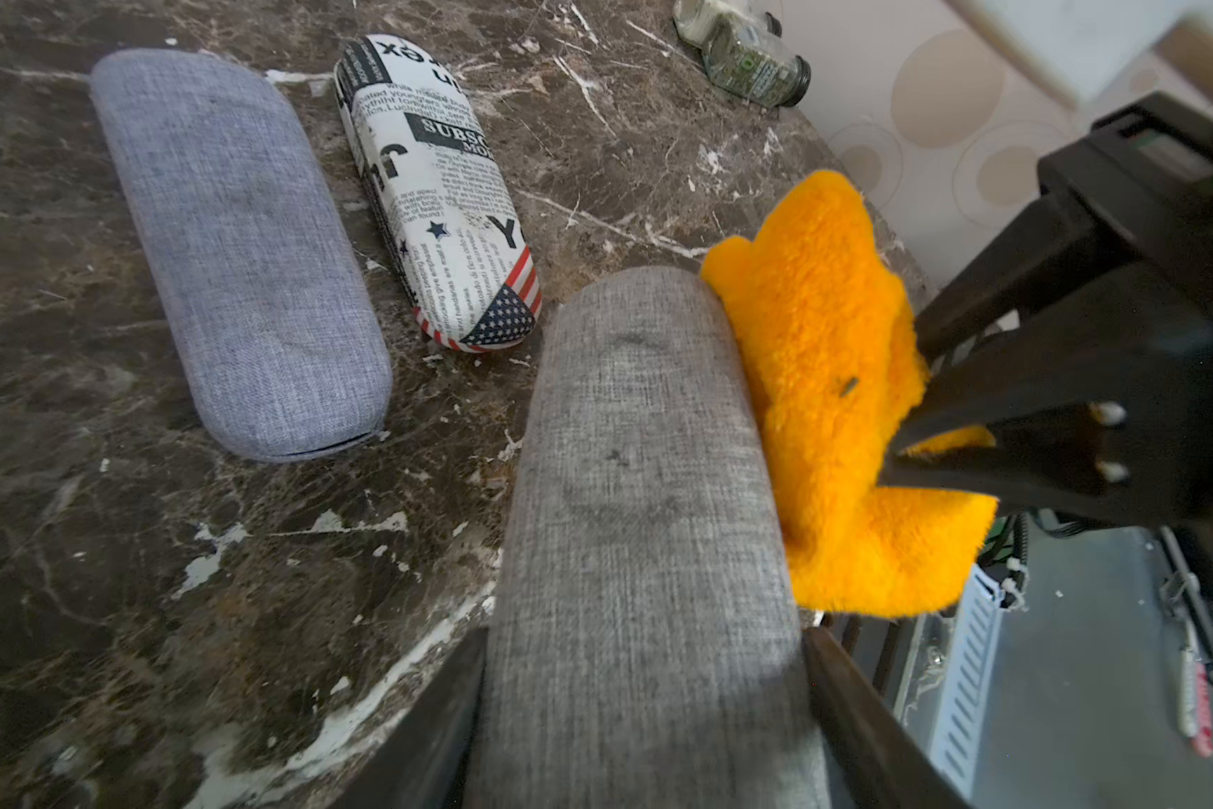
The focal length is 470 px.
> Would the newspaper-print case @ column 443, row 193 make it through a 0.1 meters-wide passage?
Yes.
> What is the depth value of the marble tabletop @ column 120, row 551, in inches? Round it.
6
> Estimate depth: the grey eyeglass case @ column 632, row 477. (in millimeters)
102
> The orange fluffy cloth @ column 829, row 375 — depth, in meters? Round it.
0.11
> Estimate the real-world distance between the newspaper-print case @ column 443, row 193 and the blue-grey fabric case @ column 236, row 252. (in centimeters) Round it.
8
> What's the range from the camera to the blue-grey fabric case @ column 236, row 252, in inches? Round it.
6
